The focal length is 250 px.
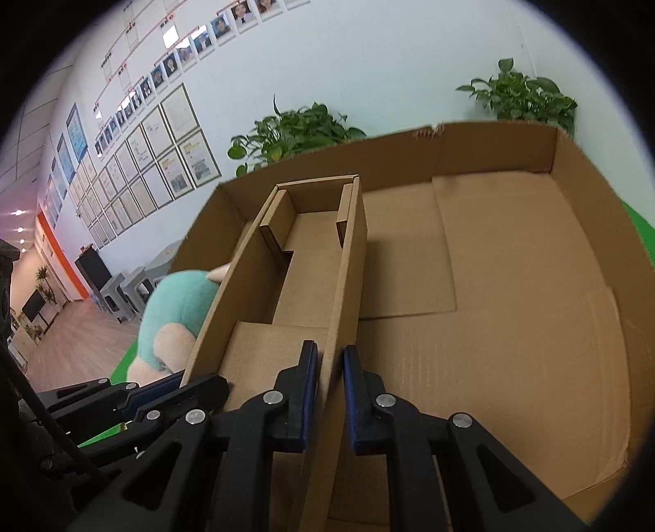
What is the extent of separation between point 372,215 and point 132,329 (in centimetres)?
273.0

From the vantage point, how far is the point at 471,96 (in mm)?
819

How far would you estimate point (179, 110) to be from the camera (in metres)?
1.196

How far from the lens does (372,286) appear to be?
0.240 metres

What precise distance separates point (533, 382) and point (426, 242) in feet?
0.583

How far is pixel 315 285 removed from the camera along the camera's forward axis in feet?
0.665

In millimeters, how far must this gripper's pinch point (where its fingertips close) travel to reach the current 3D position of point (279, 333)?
40

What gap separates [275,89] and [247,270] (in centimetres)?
134.8

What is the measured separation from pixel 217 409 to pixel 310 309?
9.9 cm

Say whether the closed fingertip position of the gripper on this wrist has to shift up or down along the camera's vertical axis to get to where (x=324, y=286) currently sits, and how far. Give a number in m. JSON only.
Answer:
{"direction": "up", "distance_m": 0.035}

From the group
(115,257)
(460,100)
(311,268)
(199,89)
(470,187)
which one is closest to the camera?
(311,268)

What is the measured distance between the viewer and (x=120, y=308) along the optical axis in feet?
7.030

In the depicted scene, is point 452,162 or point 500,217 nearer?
point 500,217

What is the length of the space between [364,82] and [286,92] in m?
0.407

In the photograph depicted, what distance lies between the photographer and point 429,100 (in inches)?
35.90

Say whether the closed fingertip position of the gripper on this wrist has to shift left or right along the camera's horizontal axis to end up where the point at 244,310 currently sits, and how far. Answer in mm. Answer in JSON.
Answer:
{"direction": "left", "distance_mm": 62}

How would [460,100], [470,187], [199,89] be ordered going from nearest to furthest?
[470,187]
[460,100]
[199,89]

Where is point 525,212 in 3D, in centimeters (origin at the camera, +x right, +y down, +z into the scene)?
(24.1, -8.7, 22.9)

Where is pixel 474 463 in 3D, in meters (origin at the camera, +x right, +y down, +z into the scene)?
(0.041, 0.050, 0.048)

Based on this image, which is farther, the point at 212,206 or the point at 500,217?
the point at 212,206

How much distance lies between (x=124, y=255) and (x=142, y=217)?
1.029 metres

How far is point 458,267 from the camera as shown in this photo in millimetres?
223

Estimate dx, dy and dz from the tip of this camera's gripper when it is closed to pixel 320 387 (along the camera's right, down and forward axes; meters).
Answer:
(-0.004, 0.008, -0.026)

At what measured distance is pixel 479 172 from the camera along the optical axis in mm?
290

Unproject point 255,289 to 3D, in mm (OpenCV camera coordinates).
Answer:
(-56, 5, 195)

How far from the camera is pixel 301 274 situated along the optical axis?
212 mm

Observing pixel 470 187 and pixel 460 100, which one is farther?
pixel 460 100
